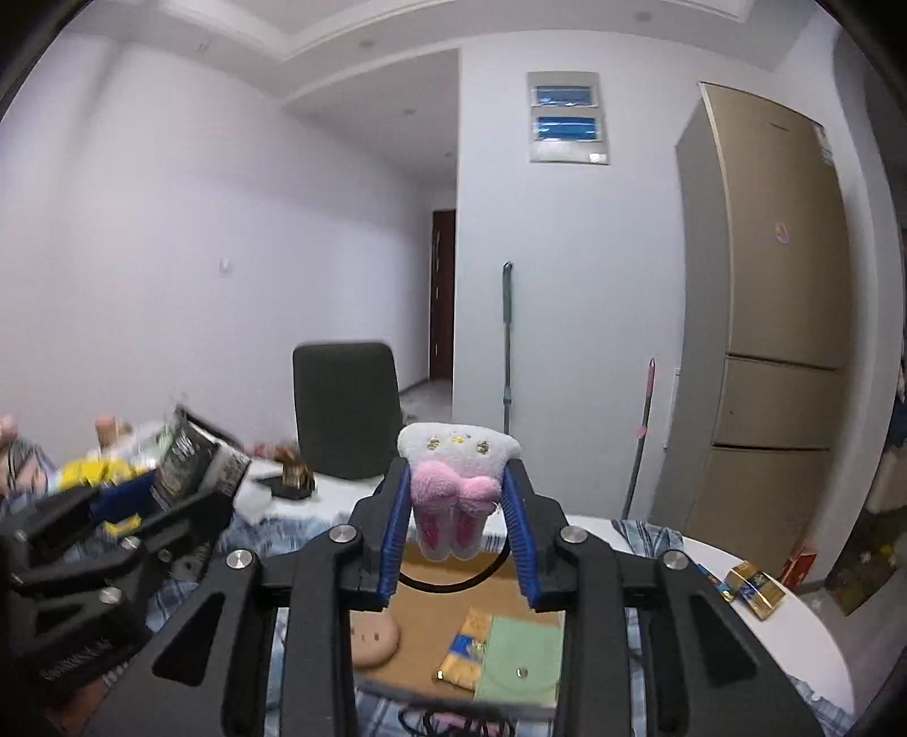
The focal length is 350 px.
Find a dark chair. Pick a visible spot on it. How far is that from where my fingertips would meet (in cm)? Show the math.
Where the fingertips would meet: at (455, 474), depth ≈ 12.9 cm
Dark chair: at (346, 409), depth ≈ 115.2 cm
Forward = object depth - fingertip depth = 115.2 - 12.9 = 102.3 cm
Right of the fingertips ≈ -36.2 cm
Down from the fingertips ≈ 6.7 cm
Distance = √(forward² + right² + down²) = √(102.3² + (-36.2)² + 6.7²) = 108.7 cm
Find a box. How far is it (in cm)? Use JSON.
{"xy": [431, 618], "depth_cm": 29.0}
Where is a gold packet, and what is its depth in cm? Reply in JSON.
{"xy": [468, 649], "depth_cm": 23.6}
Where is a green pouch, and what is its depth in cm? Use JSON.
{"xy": [522, 661], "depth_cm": 21.8}
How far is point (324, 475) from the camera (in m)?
1.218
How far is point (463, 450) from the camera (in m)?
0.115
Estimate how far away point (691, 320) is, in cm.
104.1
